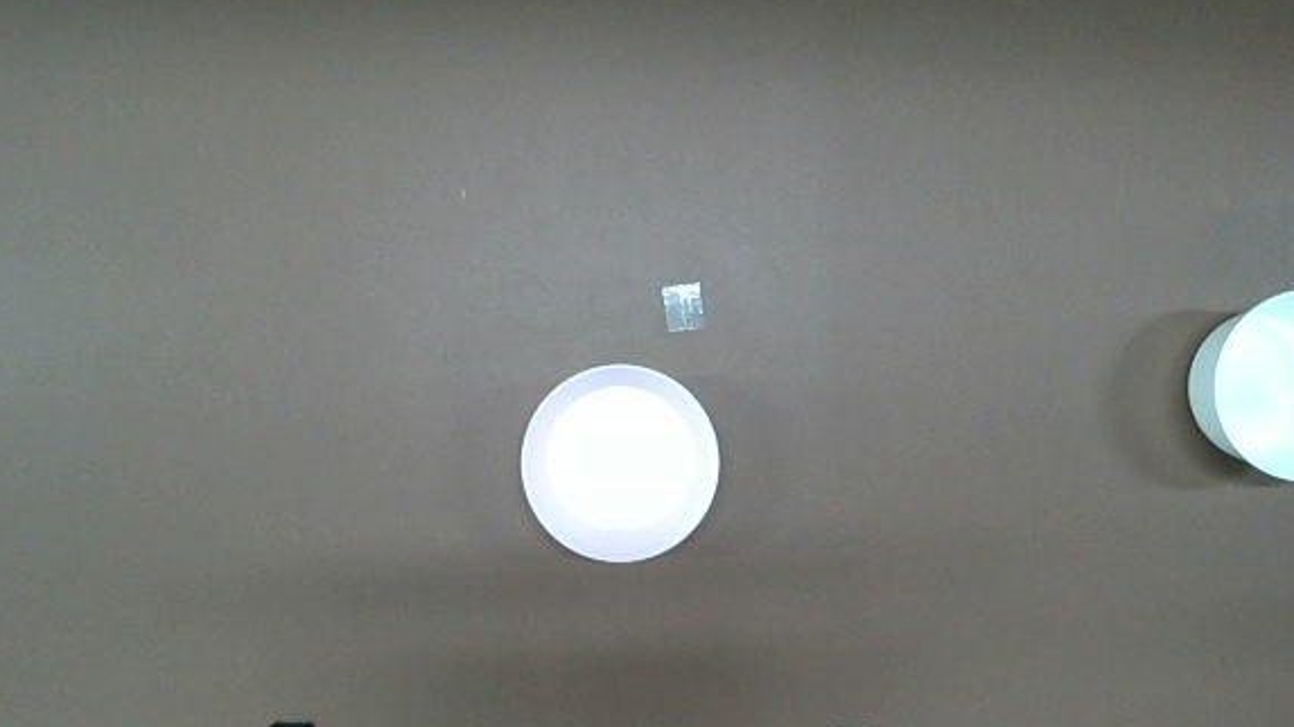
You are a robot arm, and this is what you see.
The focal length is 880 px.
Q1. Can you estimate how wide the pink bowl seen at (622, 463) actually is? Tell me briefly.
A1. I'd put it at 12.5 centimeters.

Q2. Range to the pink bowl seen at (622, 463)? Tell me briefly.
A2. About 56.9 centimeters.

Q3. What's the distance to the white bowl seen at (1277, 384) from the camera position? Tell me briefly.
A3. That's 56.2 centimeters.

